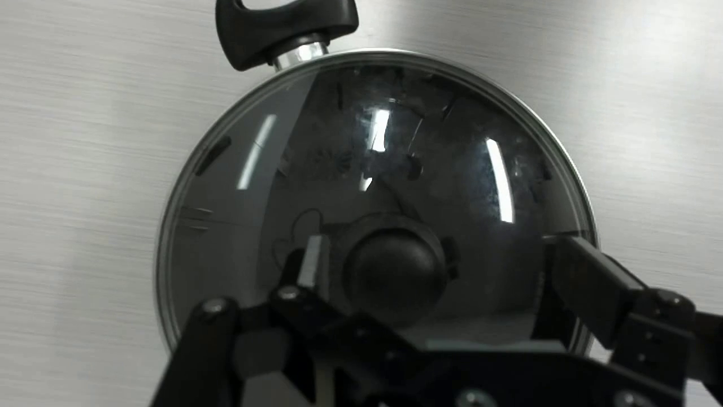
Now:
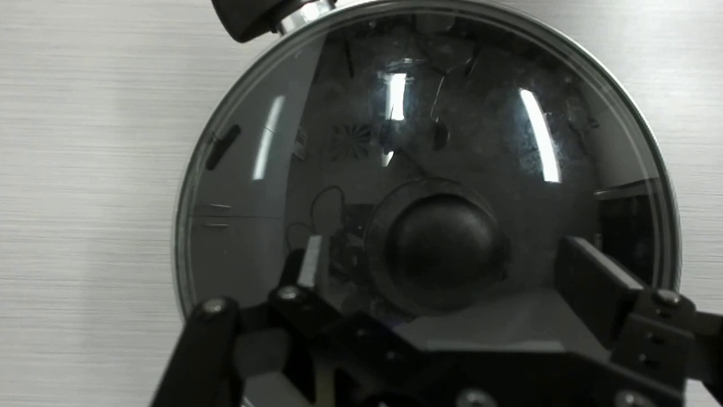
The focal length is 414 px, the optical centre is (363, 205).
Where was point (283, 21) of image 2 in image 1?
[280, 58]
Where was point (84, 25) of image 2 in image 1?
[94, 28]
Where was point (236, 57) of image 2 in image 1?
[234, 76]
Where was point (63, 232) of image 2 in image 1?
[50, 220]
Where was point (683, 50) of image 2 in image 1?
[635, 118]
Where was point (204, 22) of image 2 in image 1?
[208, 40]
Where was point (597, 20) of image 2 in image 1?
[563, 83]
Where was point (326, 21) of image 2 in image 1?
[318, 64]
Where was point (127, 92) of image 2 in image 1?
[127, 95]
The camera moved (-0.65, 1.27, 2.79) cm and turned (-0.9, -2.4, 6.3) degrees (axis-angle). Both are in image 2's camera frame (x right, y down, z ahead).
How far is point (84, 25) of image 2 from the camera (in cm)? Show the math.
In image 1: (94, 28)
Lens distortion: small
Corrected for the turn = (94, 28) rotated by (0.9, 2.4, -6.3) degrees = (99, 54)
Shift in y = 54 - 25 = 29 px
Pixels from centre = 54 - 205 = -151 px
Depth = (focal length * move down - pixels from centre * move ahead) / shift = (414 * 1.27 - (-151) * 2.79) / 29 = (525.78 - (-421.29)) / 29 = 947.07 / 29 = 32.7 cm
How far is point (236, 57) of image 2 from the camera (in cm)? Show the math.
In image 1: (234, 76)
Lens distortion: small
Corrected for the turn = (234, 76) rotated by (0.9, 2.4, -6.3) degrees = (239, 84)
Shift in y = 84 - 57 = 27 px
Pixels from centre = 84 - 205 = -121 px
Depth = (focal length * move down - pixels from centre * move ahead) / shift = (414 * 1.27 - (-121) * 2.79) / 27 = (525.78 - (-337.59)) / 27 = 863.37 / 27 = 32.0 cm
